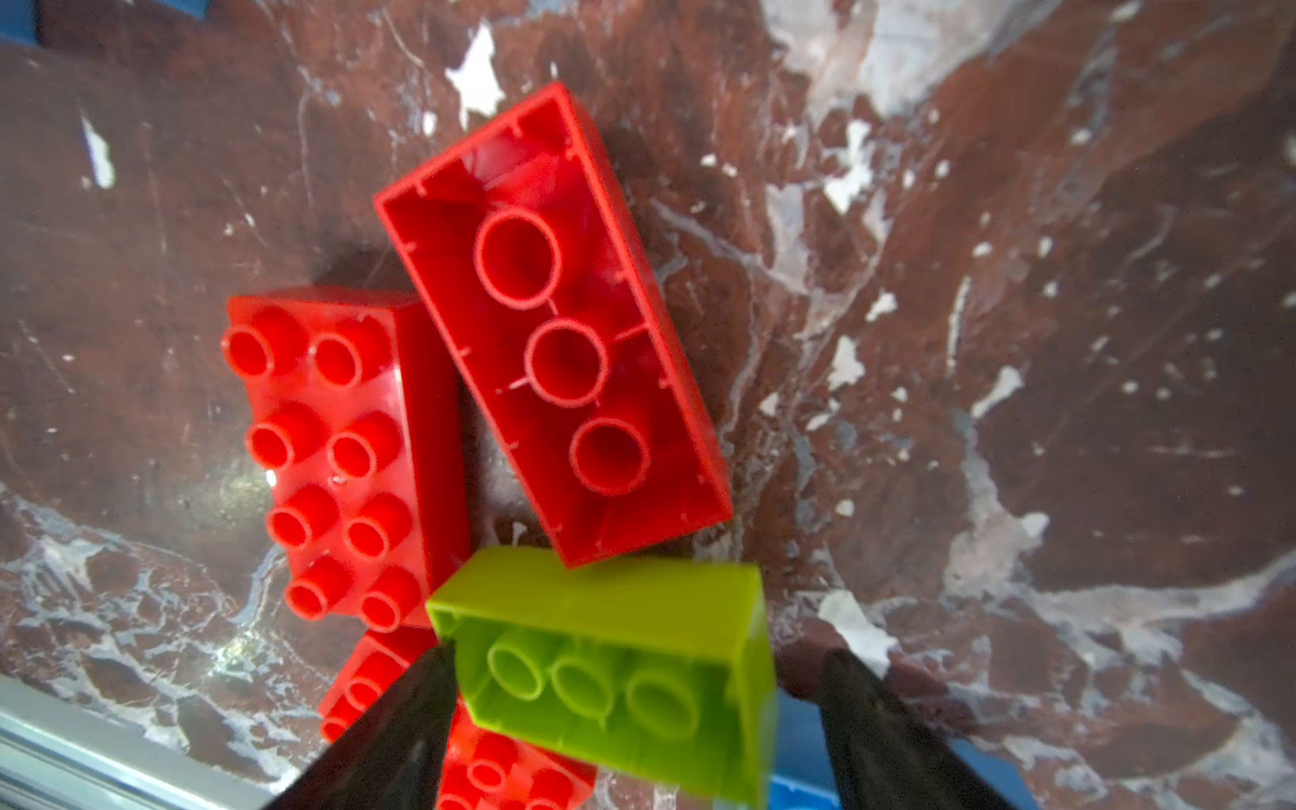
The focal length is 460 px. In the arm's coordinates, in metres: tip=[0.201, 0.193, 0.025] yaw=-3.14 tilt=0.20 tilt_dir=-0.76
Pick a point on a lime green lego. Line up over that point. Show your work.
Lime green lego: pixel (614, 662)
Where the gripper would land: (626, 669)
Error right in the image ≈ -0.001 m
Error up in the image ≈ 0.011 m
Image right, in the arm's axes = (cos(yaw), sin(yaw)) = (cos(-3.14), sin(-3.14)) = (-1.000, -0.002)
Image up, in the arm's axes = (-sin(yaw), cos(yaw)) = (0.002, -1.000)
Move = error right · image right + error up · image up = -0.001 · (-1.000, -0.002) + 0.011 · (0.002, -1.000) = (0.001, -0.011) m
Target = tip + move = (0.201, 0.193) + (0.001, -0.011) = (0.202, 0.182) m
Distance to move = √(0.001² + (-0.011)²) = 0.011 m
Already lined up (within 0.02 m)? 0.011 < 0.02, so yes
